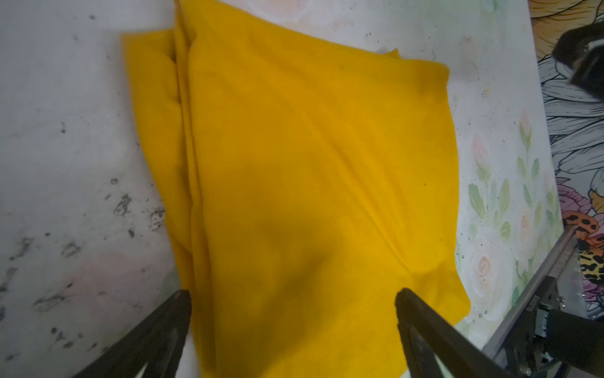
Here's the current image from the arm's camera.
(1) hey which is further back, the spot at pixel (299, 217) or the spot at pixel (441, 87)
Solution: spot at pixel (441, 87)
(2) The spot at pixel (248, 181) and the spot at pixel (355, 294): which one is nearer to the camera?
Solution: spot at pixel (248, 181)
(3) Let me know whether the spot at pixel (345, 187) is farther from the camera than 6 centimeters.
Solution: yes
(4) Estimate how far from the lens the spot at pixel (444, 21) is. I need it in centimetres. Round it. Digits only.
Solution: 25
